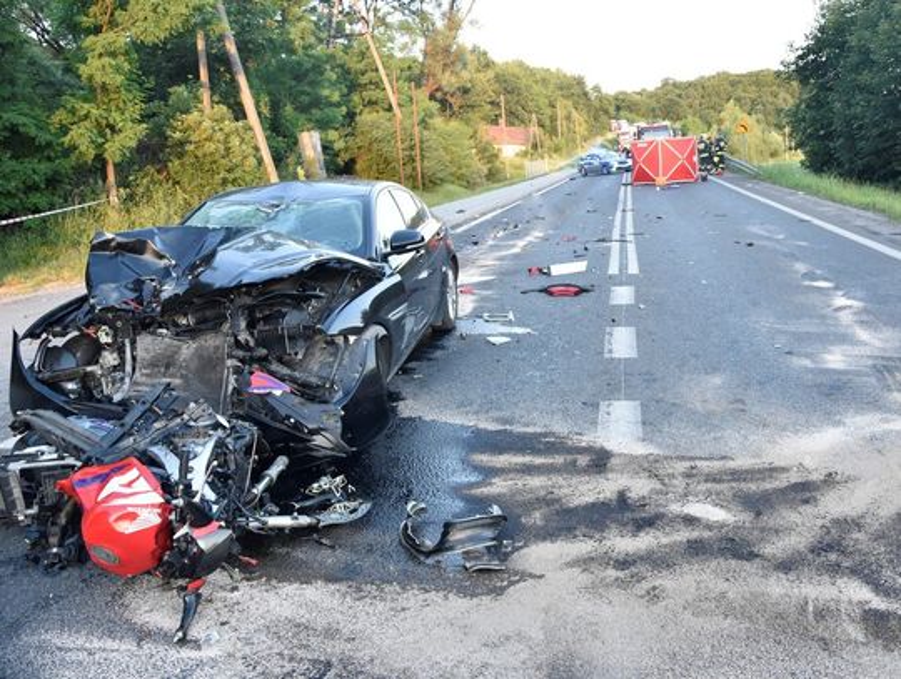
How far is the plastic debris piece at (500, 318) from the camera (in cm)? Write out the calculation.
Endpoints: (482, 319), (514, 316)
Actual span ≈ 33.7 cm
Apparent span = √((514 - 482)² + (319 - 316)²) = 32 px
Focal length ≈ 870 px
Depth = focal length × actual span / apparent span = 870 × 33.7 / 32 = 916.2 cm
